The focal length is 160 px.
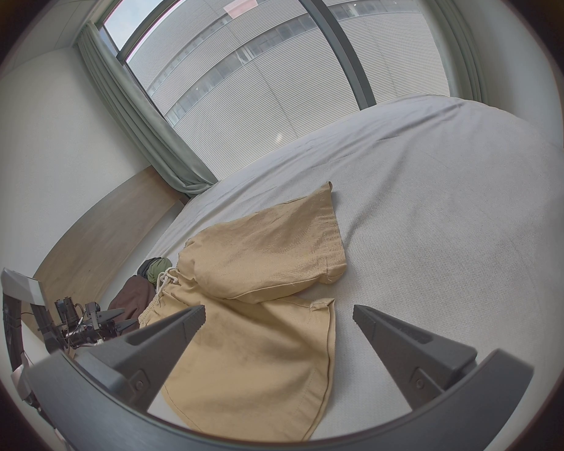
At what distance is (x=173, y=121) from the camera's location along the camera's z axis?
99.5 centimetres

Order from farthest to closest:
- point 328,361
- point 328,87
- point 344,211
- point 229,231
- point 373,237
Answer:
1. point 328,87
2. point 229,231
3. point 344,211
4. point 373,237
5. point 328,361

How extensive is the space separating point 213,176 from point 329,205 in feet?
4.128

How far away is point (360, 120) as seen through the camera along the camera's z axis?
0.614 m

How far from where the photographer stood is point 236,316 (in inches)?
7.14

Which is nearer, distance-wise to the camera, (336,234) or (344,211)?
(336,234)

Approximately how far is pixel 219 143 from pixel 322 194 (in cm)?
118.7

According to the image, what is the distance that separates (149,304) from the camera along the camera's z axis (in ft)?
1.071

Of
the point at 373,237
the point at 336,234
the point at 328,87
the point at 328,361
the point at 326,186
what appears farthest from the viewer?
the point at 328,87

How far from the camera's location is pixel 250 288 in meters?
0.169

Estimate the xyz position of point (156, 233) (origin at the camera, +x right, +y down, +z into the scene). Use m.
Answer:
(-0.931, 0.057, 0.984)

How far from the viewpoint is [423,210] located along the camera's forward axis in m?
0.164

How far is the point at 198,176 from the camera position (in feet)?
3.883

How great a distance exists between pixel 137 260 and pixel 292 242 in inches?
44.42

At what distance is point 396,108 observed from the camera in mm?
520

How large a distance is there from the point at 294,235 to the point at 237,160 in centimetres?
117.7

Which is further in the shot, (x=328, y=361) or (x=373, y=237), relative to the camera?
(x=373, y=237)

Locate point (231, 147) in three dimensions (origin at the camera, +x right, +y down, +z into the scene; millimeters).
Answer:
(-393, -617, 1148)

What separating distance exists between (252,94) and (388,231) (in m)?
1.222

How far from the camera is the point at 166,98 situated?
87.5 cm

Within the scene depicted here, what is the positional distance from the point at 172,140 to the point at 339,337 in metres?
1.456

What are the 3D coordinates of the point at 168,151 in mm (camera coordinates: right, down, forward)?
(-892, -590, 1016)

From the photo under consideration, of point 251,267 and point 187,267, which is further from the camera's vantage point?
point 187,267
